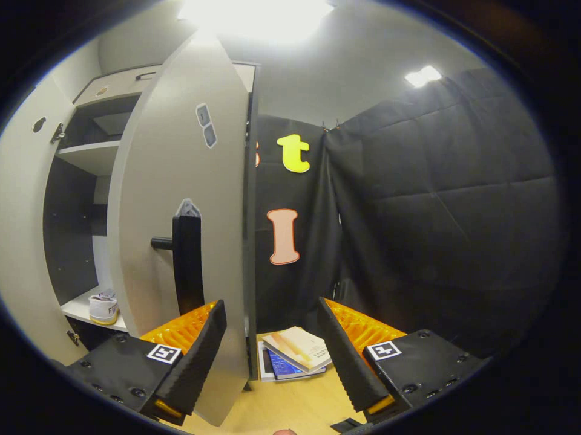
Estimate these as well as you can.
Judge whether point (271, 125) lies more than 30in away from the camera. Yes.
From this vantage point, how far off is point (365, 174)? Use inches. 33.6in.
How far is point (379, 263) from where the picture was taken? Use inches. 30.7in.
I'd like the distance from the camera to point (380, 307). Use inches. 28.5in.
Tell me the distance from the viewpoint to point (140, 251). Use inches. 4.4in.
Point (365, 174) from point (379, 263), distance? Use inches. 18.6in.
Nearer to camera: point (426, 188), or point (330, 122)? Point (426, 188).
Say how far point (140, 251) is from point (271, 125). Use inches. 43.9in.
